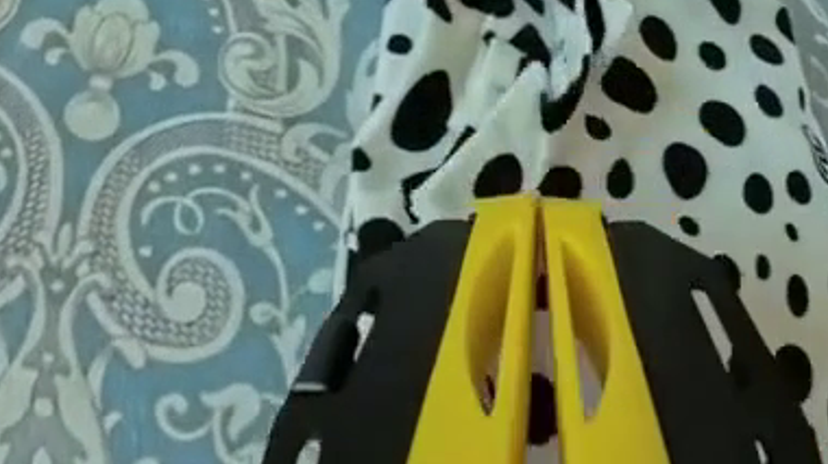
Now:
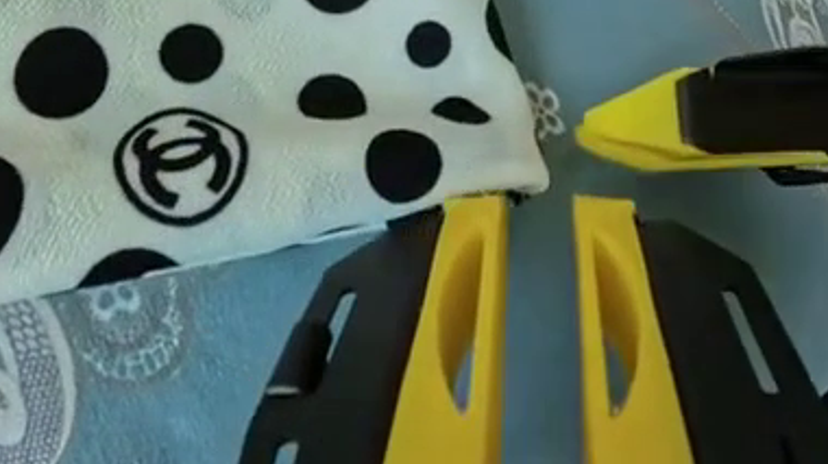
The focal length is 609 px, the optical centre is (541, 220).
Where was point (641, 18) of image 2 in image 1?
out of view
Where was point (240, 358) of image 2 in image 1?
out of view
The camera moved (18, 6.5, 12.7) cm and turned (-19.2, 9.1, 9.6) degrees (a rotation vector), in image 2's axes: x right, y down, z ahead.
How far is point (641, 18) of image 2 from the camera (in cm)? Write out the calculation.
Same point in image 1: out of view, so can't triangulate
Depth by eye ≈ 31.9 cm
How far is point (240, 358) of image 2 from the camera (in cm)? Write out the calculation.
Same point in image 1: out of view, so can't triangulate
Depth by eye ≈ 18.1 cm
